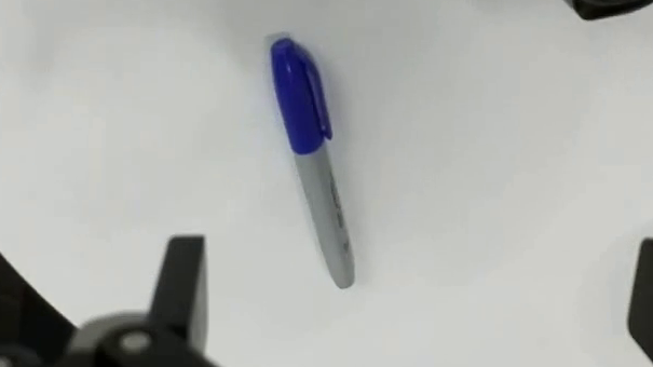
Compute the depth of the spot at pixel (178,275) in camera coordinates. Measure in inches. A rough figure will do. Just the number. 5
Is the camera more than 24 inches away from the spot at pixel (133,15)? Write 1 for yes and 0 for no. 0
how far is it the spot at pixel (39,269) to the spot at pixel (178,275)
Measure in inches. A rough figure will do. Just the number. 13
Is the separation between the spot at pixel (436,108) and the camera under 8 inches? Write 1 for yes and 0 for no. 0
